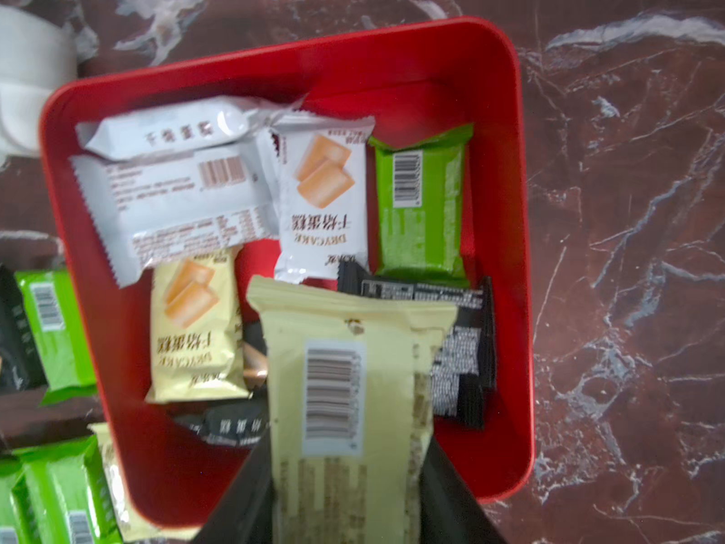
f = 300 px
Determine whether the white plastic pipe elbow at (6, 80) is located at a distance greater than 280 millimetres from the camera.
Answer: nope
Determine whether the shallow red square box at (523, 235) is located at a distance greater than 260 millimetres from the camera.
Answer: nope
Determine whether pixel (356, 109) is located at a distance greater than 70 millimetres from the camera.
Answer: yep
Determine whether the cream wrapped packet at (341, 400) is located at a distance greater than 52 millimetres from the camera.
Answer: yep
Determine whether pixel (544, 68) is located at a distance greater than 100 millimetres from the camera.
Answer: yep
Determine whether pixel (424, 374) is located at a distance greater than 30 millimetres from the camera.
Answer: yep
